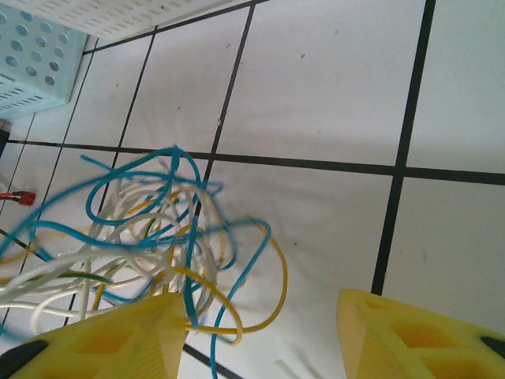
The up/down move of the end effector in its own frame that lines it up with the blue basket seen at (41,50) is 6.2 cm up.
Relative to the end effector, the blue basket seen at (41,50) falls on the left.
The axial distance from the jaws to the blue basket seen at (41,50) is 24.4 cm.
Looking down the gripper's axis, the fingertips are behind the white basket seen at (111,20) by 19.4 cm.
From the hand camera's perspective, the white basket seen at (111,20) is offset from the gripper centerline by 8.5 cm up.
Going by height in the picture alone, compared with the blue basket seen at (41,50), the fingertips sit lower.
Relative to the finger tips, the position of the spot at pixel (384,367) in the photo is lower.
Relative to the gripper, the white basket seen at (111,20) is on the left.
